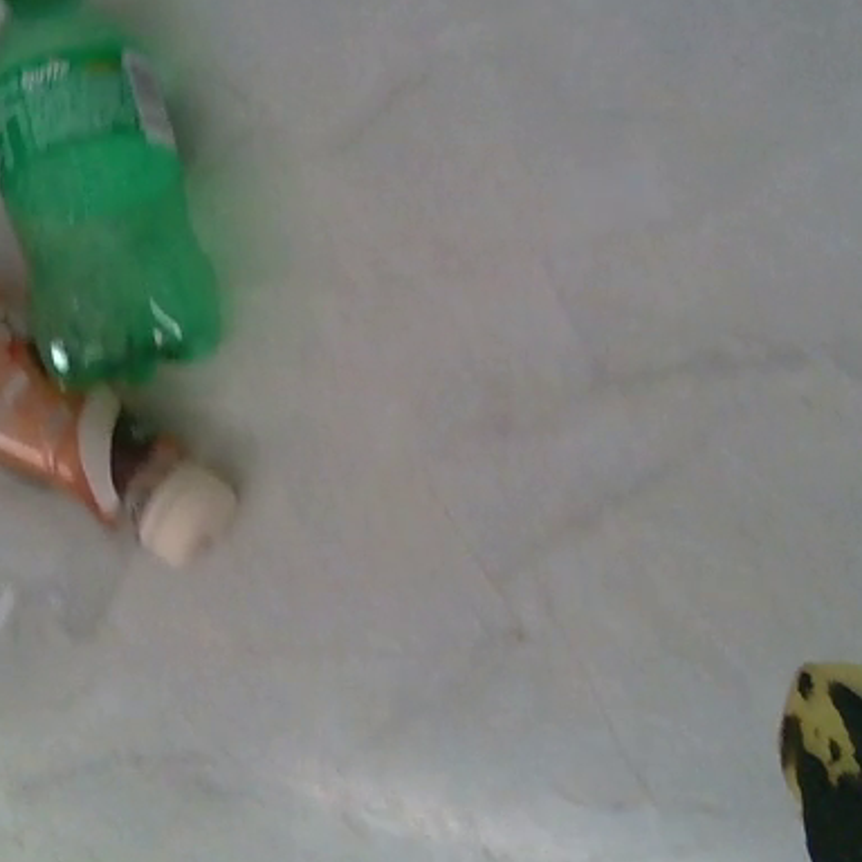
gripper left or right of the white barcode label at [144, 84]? right
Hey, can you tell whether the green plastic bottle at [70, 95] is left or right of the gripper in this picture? left
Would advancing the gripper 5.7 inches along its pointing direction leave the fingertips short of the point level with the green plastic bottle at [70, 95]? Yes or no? Yes
